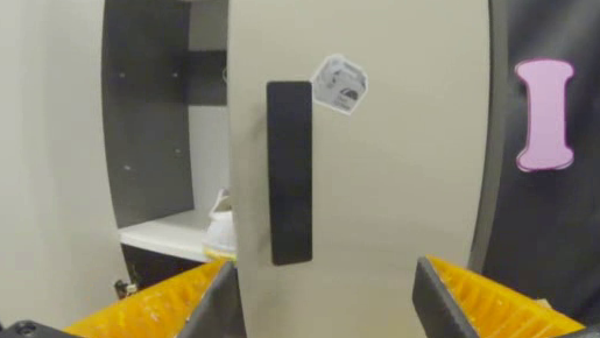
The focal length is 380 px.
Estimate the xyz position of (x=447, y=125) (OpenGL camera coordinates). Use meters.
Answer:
(0.140, 0.044, -0.332)

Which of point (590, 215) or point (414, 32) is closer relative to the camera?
point (414, 32)

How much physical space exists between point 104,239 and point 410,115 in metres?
0.46

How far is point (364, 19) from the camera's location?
291mm

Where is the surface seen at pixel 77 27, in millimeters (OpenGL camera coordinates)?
(-293, 195, -386)

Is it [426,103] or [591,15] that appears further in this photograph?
[591,15]

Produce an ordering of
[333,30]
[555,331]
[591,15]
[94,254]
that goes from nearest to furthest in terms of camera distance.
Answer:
[555,331] → [333,30] → [94,254] → [591,15]

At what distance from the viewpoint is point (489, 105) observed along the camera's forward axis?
1.110 feet

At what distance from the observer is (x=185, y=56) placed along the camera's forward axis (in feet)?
2.23

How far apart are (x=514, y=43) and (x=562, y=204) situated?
0.51 meters

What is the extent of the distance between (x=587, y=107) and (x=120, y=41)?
3.479 ft

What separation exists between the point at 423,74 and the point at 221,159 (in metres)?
0.51

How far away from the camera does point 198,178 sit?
763 millimetres

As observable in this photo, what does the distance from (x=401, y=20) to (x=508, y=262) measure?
3.041 ft

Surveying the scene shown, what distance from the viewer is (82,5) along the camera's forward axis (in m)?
0.38

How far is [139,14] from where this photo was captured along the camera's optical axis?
1.669 ft

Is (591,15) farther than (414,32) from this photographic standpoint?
Yes

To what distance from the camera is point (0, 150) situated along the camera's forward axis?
1.003 ft

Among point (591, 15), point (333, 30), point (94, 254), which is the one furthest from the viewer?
point (591, 15)

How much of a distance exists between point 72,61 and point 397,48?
393mm

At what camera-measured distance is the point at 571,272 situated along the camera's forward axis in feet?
2.86

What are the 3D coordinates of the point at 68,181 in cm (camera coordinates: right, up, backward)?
(-30.0, -2.8, -41.6)

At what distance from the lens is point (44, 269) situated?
0.37 m
